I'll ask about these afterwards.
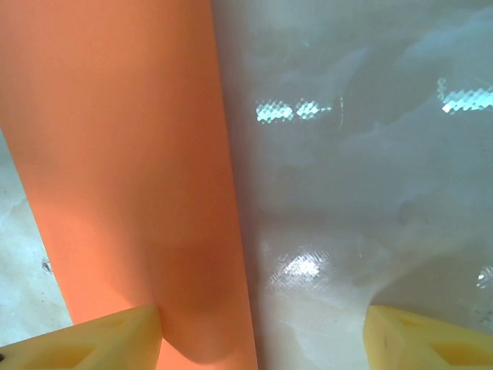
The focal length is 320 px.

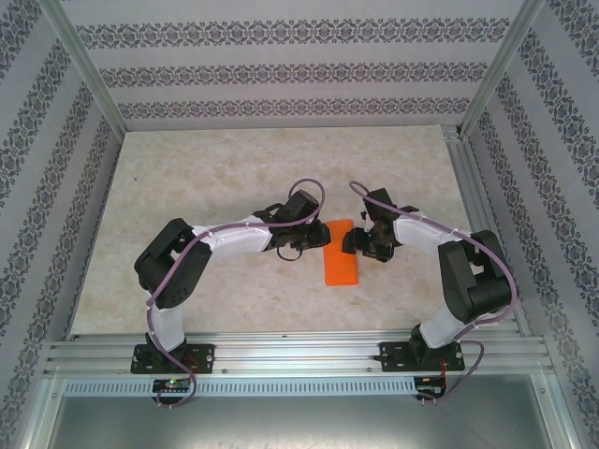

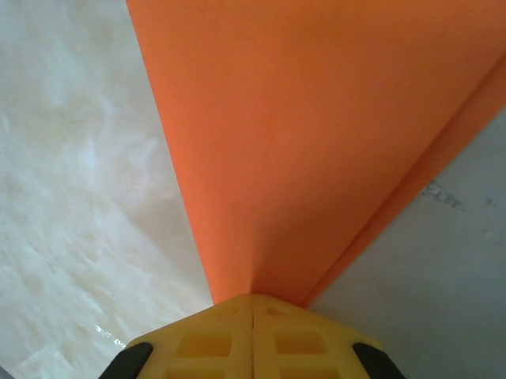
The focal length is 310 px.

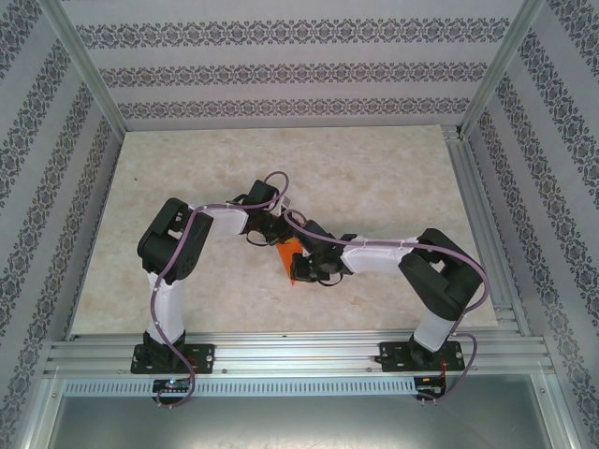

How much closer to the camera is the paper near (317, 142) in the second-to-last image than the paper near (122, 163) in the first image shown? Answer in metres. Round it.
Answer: 0.02
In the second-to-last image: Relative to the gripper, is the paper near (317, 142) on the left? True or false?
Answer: false
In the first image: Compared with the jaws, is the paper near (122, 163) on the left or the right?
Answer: left
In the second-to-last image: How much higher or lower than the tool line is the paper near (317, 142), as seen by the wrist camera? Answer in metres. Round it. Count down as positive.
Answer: -0.05
